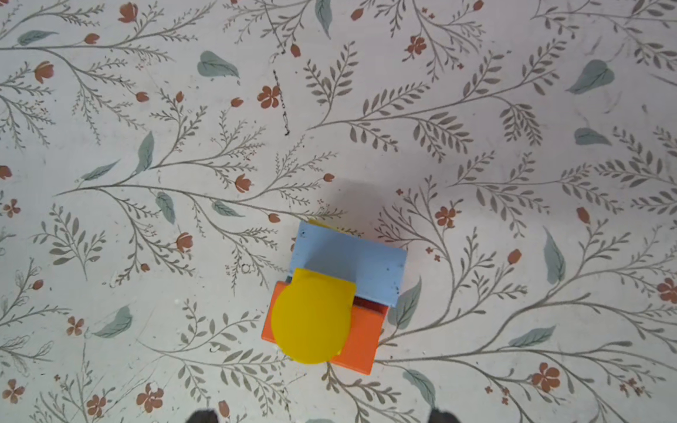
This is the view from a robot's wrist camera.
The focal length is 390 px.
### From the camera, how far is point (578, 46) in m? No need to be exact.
The camera is 0.27 meters from point (578, 46).

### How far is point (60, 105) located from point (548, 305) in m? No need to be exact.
Roughly 0.36 meters.

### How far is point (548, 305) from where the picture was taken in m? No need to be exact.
It's about 0.25 meters away.

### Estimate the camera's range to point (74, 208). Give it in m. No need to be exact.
Close to 0.27 meters.

